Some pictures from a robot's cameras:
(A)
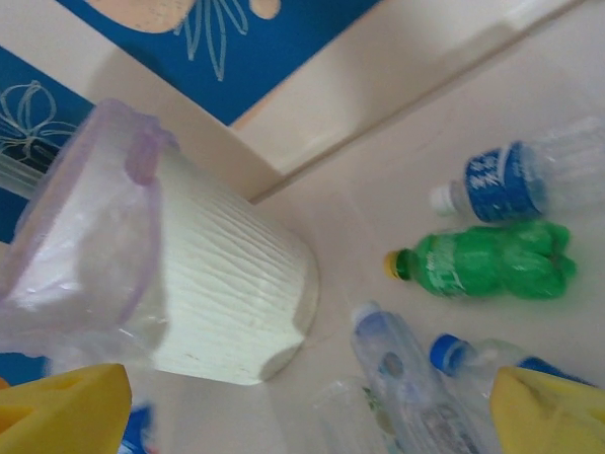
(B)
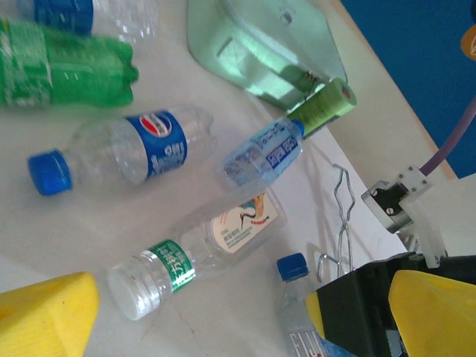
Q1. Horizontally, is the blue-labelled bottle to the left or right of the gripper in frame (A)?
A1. Right.

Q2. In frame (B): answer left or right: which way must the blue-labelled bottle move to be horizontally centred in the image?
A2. Right.

